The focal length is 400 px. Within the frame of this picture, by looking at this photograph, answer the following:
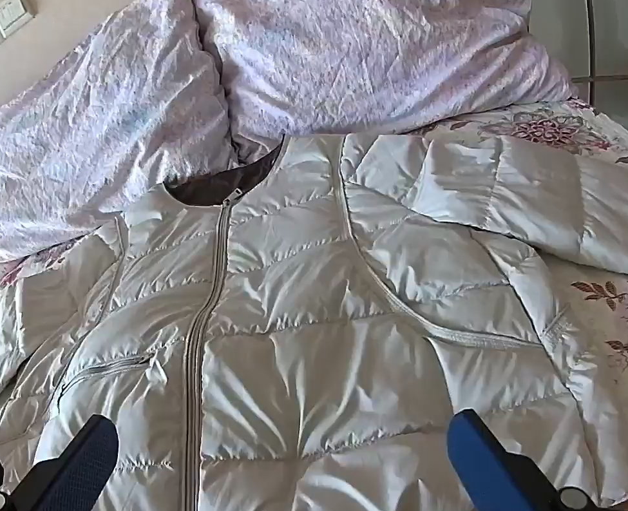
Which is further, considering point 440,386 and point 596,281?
point 596,281

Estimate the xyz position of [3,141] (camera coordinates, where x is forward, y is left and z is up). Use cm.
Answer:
(57.7, 59.3, 24.7)

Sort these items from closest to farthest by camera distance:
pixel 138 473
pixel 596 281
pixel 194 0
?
1. pixel 138 473
2. pixel 596 281
3. pixel 194 0

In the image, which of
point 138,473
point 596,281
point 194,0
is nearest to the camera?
point 138,473

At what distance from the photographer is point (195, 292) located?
0.380m

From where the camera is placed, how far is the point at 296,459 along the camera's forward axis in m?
0.231

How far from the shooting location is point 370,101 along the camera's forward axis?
0.562 metres

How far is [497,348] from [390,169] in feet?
0.853

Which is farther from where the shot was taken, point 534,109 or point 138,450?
point 534,109

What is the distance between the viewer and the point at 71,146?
0.587 meters

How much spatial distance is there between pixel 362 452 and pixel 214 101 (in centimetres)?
54.8

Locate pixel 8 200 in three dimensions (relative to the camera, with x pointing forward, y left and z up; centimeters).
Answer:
(60.1, 58.6, 12.9)

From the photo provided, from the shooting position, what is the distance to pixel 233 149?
1.982 feet

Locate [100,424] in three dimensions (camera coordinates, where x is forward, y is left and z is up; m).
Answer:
(0.088, 0.057, -0.044)

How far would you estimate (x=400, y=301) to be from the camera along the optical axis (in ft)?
0.999

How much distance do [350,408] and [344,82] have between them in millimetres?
471

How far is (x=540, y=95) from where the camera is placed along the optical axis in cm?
54.1

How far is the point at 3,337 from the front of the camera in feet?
1.346

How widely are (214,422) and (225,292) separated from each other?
0.145m

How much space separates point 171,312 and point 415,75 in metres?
0.474

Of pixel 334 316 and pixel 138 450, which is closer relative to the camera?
pixel 138 450

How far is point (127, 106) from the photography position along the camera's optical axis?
0.557 metres

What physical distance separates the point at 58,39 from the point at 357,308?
0.767 m
